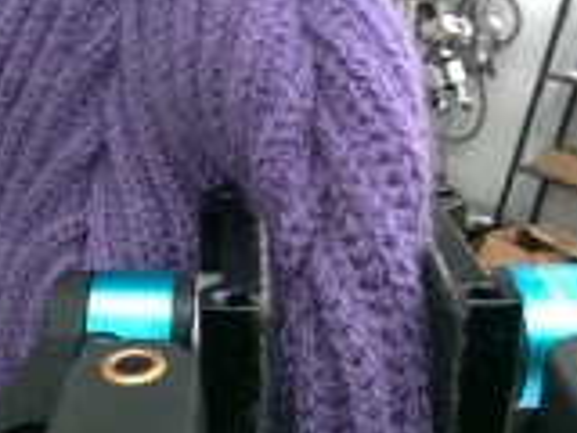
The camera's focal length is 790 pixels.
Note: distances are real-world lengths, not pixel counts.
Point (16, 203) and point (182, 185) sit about 30 mm from each other.
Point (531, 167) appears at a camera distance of 3123 mm.
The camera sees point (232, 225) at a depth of 95 mm.
